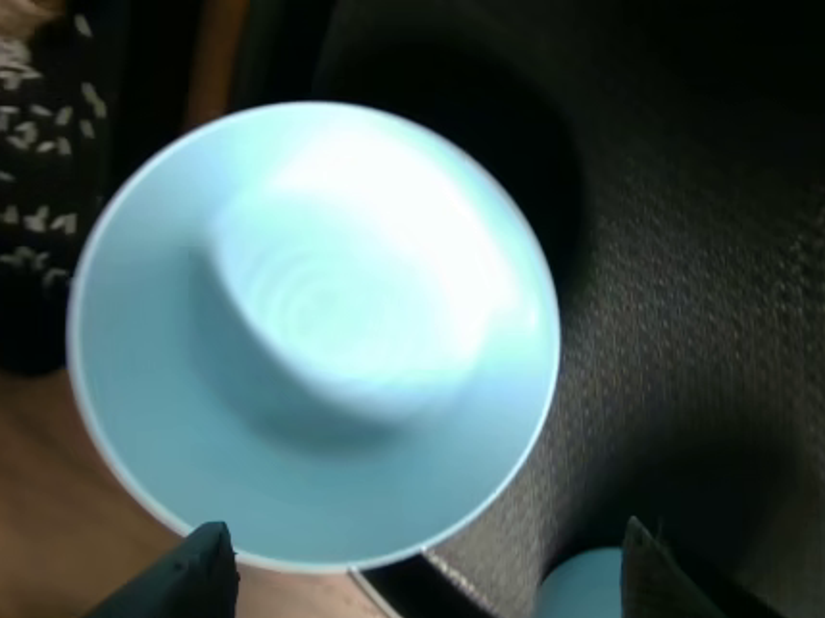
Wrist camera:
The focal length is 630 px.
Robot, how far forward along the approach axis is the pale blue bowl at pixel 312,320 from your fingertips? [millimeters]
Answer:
111mm
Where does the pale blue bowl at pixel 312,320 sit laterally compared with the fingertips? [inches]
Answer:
1.5in to the left
